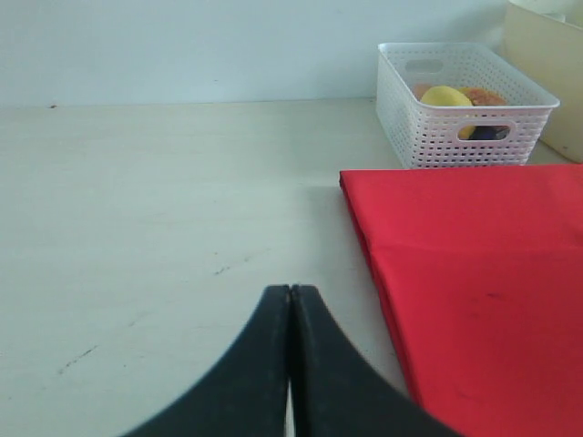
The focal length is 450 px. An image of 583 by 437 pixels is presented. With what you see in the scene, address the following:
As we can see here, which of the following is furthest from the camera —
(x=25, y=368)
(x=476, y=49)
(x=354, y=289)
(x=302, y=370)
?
(x=476, y=49)

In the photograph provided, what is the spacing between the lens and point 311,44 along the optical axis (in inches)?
24.95

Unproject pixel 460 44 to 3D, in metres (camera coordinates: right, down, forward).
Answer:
(0.234, -0.212, 0.620)

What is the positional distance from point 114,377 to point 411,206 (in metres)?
0.282

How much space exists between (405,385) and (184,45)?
1.672ft

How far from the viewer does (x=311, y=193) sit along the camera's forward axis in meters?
0.476

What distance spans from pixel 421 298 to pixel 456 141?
0.206 meters

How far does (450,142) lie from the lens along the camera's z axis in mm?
469

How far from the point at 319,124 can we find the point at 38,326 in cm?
40.9

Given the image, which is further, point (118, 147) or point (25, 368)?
point (118, 147)

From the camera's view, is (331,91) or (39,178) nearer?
(39,178)

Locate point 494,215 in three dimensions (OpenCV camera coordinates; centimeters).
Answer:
(18.7, 1.6, 41.2)

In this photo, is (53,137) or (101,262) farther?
(53,137)

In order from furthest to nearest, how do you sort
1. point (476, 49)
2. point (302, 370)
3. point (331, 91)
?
point (331, 91) > point (476, 49) > point (302, 370)

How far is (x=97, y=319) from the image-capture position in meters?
0.338

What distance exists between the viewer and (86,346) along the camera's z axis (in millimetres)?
318

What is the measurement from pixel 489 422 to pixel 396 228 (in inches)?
6.63

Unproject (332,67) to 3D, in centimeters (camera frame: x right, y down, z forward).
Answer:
(6.2, -19.1, 65.7)

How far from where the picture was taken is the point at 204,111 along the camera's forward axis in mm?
640

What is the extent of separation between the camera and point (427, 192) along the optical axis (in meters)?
0.436

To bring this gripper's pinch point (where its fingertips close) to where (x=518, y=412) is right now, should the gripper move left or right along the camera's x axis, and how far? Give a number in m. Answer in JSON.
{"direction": "right", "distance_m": 0.133}

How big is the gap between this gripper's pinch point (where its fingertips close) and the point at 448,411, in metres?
0.194

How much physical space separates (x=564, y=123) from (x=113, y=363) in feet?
1.749

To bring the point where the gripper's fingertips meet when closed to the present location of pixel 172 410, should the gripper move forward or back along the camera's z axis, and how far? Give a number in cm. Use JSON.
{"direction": "back", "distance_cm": 5.6}

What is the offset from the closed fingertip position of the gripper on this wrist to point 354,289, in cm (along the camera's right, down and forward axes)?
(5.1, 4.2, 24.6)

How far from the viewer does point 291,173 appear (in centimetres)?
51.0

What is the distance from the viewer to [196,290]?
0.361 meters
